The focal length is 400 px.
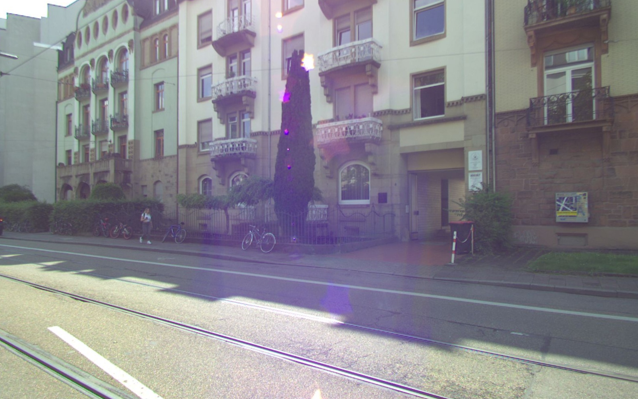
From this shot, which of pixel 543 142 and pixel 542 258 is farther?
pixel 543 142

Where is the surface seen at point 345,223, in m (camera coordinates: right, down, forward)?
(1.23, 1.10, 19.30)

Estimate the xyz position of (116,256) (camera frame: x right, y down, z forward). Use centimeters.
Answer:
(-716, 198, 1367)

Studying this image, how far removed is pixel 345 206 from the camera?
19.4m

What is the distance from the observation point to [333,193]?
19909 mm

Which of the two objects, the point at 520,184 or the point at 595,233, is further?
the point at 520,184

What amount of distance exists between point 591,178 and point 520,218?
2.56 meters

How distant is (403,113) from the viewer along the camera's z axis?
60.5 feet

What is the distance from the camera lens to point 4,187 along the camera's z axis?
4637cm

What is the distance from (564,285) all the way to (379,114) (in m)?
11.6

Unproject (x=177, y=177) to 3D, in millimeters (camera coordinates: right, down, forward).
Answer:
(-9785, -1491, 27149)

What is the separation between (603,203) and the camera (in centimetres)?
1437

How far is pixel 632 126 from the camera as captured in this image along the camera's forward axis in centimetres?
1403

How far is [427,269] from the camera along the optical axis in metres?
10.9

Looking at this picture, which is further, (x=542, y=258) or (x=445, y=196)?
(x=445, y=196)

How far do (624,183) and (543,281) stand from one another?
24.7 feet

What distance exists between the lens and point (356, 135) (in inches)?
713

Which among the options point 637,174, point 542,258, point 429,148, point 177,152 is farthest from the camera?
point 177,152

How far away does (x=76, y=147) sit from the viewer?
34956mm

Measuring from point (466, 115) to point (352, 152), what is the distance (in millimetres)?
5198

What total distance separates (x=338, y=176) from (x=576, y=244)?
32.5 ft

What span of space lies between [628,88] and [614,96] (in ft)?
2.45

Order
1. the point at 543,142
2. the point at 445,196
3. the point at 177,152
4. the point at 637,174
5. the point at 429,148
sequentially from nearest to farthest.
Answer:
the point at 637,174, the point at 543,142, the point at 429,148, the point at 445,196, the point at 177,152
